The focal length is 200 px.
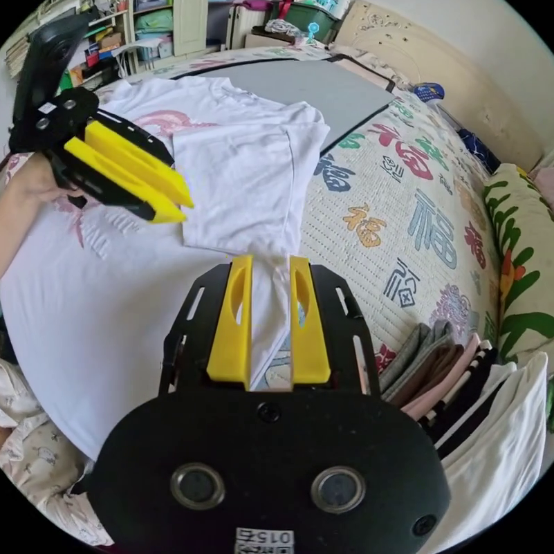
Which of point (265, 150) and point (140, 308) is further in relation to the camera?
point (265, 150)

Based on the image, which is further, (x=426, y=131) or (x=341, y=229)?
(x=426, y=131)

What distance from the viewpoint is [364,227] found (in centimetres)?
40.3

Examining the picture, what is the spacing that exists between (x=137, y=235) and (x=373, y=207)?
512 millimetres

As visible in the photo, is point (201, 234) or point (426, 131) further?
point (426, 131)

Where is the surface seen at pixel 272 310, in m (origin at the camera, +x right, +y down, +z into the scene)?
(-0.006, 0.052, 0.298)

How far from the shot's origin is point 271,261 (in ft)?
1.05

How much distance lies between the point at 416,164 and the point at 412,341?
654mm

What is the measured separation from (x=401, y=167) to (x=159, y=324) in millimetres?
797

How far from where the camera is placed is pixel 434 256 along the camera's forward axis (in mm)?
437

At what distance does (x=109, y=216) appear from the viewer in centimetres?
28.3

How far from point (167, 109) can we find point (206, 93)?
0.16m

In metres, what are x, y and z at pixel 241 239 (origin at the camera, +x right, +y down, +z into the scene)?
(-0.060, -0.063, 0.323)

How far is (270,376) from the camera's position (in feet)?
0.94

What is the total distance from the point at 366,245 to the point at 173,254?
37.8cm

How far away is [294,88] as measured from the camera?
1.895 ft

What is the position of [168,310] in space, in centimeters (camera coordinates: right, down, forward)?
(-16.7, 5.3, 27.5)

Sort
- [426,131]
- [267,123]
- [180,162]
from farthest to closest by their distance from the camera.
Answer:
1. [426,131]
2. [267,123]
3. [180,162]

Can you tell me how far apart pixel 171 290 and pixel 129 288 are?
0.246 feet

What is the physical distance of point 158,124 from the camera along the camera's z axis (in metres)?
0.38

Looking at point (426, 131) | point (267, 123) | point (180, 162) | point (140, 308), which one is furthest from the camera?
point (426, 131)

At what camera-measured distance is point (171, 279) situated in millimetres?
287

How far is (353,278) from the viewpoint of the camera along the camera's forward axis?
363 mm
